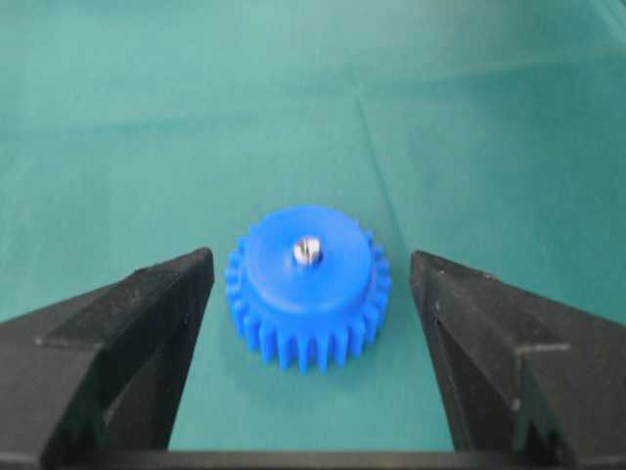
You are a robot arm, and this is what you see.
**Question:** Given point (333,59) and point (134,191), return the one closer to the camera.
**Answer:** point (134,191)

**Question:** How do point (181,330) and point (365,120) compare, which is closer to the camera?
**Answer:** point (181,330)

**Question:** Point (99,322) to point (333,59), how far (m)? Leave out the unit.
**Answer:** 0.359

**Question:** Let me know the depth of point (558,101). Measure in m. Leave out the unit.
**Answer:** 0.408

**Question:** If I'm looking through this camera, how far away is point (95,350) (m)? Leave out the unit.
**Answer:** 0.092

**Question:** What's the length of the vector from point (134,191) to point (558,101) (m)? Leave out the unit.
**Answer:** 0.271

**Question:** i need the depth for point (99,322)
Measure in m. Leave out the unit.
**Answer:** 0.100

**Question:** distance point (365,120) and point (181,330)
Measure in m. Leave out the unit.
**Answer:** 0.284

